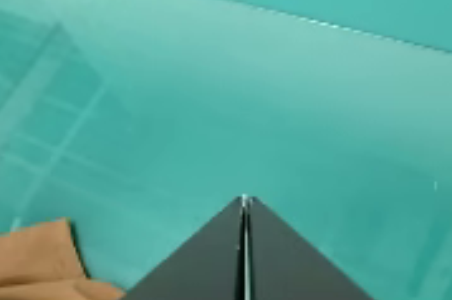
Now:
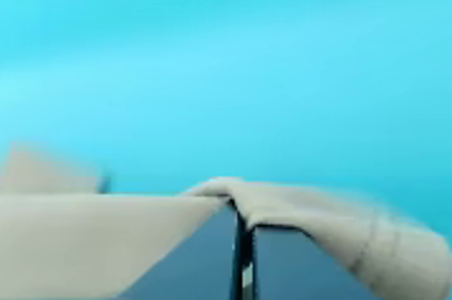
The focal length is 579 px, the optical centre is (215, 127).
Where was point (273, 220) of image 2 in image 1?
moved
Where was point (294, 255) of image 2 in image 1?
on the gripper
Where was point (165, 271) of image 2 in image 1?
on the gripper
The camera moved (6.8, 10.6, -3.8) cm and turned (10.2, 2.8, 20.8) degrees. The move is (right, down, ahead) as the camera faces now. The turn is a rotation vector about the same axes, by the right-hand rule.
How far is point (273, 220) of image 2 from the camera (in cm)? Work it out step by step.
Match in image 1: it moved, so can't triangulate
Depth: about 14.9 cm
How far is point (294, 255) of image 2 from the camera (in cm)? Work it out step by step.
Match in image 1: it moves with the camera, so can't triangulate
Depth: about 12.7 cm
